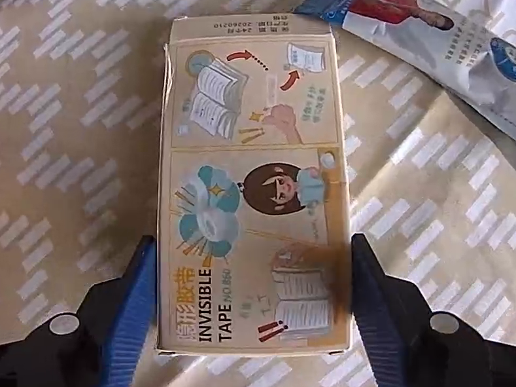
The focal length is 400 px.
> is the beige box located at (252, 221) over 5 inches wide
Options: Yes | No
No
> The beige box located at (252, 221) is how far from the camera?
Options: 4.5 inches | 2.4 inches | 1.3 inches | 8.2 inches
4.5 inches
